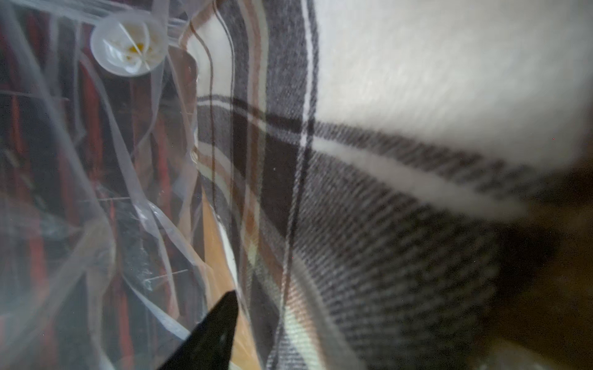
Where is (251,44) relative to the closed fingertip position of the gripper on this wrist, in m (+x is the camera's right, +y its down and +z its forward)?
(-0.027, -0.126, 0.025)

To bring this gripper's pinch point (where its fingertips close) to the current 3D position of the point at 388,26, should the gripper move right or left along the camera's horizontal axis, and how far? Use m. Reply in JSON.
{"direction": "right", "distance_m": 0.022}

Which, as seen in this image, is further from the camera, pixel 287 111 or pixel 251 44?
pixel 251 44

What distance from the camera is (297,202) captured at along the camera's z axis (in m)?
0.090

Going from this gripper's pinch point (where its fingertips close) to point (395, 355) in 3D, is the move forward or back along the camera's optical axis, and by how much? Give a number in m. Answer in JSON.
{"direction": "back", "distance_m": 0.039}

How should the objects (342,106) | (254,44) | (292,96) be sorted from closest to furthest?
(342,106) → (292,96) → (254,44)

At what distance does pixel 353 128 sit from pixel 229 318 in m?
0.088

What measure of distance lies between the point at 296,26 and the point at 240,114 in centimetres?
8.8

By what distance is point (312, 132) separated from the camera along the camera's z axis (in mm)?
79

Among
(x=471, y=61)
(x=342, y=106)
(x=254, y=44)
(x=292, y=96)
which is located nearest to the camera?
(x=471, y=61)

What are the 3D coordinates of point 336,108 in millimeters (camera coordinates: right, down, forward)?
(13, -23, 67)

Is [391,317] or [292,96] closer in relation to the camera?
[391,317]

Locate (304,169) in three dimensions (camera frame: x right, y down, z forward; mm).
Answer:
(3, -6, 86)

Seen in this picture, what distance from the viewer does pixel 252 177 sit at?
0.461 ft

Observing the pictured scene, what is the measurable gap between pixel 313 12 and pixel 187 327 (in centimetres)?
64.3

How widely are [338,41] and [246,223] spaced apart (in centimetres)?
13.0

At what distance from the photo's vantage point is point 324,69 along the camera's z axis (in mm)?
68

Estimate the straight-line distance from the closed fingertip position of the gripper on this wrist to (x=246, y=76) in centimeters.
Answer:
12.8

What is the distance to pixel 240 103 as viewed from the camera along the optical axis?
0.154 metres

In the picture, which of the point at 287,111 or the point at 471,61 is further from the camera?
the point at 287,111

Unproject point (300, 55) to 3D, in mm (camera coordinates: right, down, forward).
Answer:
(1, -45, 77)

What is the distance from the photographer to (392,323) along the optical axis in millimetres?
56

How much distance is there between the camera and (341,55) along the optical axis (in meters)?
0.062

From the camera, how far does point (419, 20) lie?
4.8cm

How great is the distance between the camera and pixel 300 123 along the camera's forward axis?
8.4cm

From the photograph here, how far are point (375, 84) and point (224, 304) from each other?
94mm
